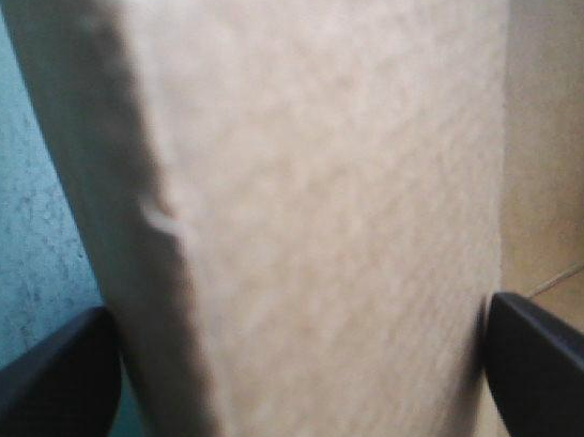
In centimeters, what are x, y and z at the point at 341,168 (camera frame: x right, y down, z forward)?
(0.7, -0.7, 7.6)

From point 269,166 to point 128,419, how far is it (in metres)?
0.271

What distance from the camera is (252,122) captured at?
6.5 centimetres

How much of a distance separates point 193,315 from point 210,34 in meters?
0.034

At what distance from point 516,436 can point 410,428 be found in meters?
0.027

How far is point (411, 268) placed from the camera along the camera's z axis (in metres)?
0.092

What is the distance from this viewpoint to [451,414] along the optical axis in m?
0.111

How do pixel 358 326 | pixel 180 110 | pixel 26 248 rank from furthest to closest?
pixel 26 248 > pixel 358 326 > pixel 180 110

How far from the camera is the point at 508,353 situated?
4.27 inches

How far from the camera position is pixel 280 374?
0.073 meters

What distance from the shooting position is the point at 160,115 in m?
0.061

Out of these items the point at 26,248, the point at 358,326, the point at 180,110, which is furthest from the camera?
the point at 26,248

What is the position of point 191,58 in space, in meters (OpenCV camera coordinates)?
(-0.012, -0.019, 0.061)

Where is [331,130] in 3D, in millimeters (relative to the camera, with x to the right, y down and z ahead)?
(6, -12, 74)

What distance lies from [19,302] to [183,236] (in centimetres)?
27.5

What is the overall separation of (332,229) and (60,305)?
0.271 meters

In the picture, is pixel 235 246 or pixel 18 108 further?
pixel 18 108

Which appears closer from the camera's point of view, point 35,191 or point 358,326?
point 358,326

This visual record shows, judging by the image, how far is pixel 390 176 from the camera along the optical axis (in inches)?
3.35

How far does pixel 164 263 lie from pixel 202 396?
0.73 inches

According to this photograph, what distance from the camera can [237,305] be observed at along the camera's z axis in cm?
6.8

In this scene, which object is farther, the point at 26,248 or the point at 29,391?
the point at 26,248

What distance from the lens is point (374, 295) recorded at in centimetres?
8.5
